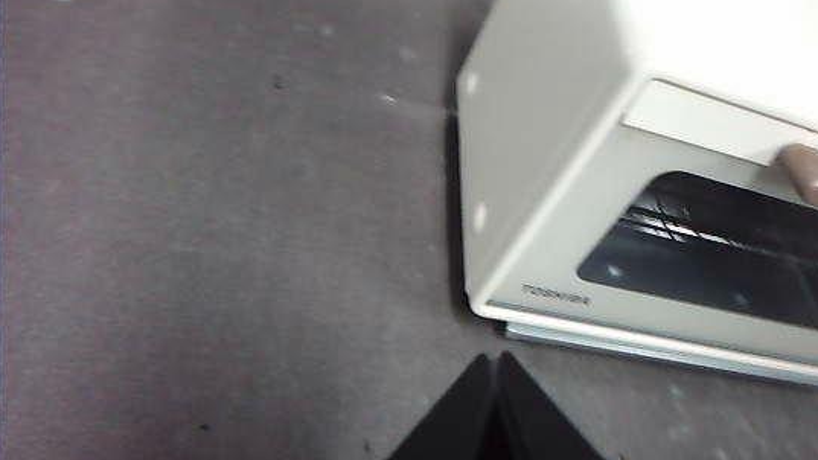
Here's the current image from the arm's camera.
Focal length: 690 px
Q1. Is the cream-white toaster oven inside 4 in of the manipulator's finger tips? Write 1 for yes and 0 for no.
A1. 0

